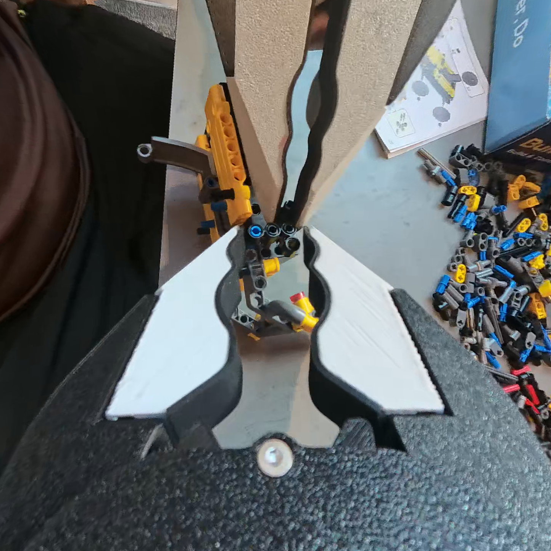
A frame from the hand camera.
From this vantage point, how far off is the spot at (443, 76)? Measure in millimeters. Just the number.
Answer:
261
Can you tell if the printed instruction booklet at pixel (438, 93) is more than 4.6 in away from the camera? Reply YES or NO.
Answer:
YES
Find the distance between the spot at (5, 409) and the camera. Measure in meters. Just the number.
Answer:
0.257
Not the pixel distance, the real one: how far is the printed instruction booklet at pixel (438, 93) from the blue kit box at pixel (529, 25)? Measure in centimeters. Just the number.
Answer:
7.7
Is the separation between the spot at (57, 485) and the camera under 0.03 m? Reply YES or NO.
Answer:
NO
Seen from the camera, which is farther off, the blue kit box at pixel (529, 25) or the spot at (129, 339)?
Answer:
blue kit box at pixel (529, 25)
